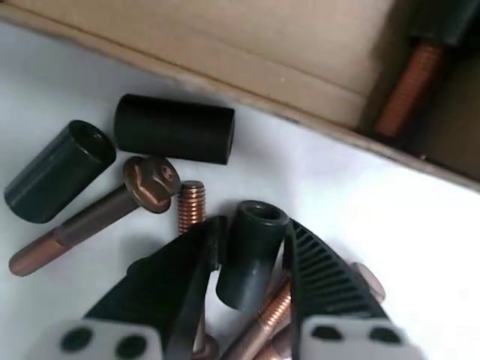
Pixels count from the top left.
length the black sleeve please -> Best guess, 0.039 m.
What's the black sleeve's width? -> Around 0.017 m, I'd say.
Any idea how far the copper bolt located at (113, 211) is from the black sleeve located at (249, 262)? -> Close to 0.050 m.
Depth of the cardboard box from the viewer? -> Its depth is about 0.105 m.
